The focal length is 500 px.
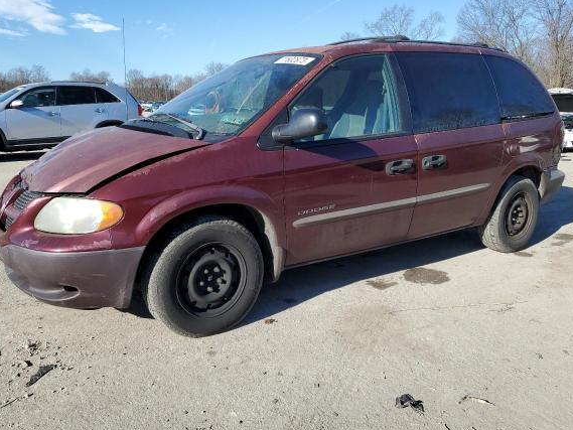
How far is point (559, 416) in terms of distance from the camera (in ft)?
8.17

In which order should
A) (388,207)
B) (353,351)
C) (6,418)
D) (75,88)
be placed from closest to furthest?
1. (6,418)
2. (353,351)
3. (388,207)
4. (75,88)

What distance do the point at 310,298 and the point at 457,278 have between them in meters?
1.36

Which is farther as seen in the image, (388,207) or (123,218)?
(388,207)

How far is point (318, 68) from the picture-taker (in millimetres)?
3487

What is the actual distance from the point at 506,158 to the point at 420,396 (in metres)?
2.69

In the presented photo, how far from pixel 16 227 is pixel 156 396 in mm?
1247

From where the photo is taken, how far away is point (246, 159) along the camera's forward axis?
3.10 m

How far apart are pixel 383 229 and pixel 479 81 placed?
172 cm

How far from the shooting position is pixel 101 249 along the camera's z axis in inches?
108

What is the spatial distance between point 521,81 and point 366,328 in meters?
3.08

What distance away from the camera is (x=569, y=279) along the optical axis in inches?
169

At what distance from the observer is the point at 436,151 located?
3916mm

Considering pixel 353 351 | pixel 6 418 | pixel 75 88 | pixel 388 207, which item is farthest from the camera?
pixel 75 88

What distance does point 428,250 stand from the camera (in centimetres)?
498

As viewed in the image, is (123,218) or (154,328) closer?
(123,218)

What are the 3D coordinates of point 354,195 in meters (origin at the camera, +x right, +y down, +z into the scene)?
(0.49, -0.14, 3.54)

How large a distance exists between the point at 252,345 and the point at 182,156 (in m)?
1.23

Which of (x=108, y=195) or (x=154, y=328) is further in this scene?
(x=154, y=328)

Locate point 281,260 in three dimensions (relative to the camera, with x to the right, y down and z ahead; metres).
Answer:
(-0.03, 0.30, 3.37)

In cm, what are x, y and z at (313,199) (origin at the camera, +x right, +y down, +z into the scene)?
(18, -10, 336)

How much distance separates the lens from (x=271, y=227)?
326cm

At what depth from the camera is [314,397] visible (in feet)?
8.56
